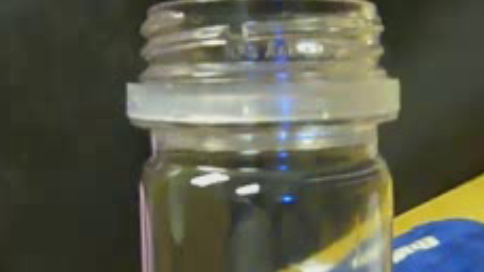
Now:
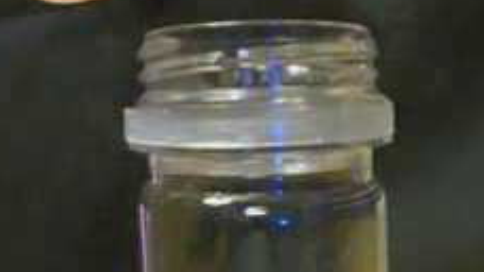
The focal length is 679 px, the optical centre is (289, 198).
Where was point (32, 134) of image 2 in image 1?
[69, 88]
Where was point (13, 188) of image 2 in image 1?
[67, 139]
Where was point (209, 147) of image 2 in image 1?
moved
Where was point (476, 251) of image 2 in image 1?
out of view
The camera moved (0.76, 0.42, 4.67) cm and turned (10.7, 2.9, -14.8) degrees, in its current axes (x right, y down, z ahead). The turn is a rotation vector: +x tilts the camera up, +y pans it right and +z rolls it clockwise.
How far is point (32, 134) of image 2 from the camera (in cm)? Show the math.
Match in image 1: (69, 88)
Lens distortion: too large to triangulate
Estimated depth: about 50.2 cm
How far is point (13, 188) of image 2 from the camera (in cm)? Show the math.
Match in image 1: (67, 139)
Lens distortion: too large to triangulate
Estimated depth: about 50.7 cm
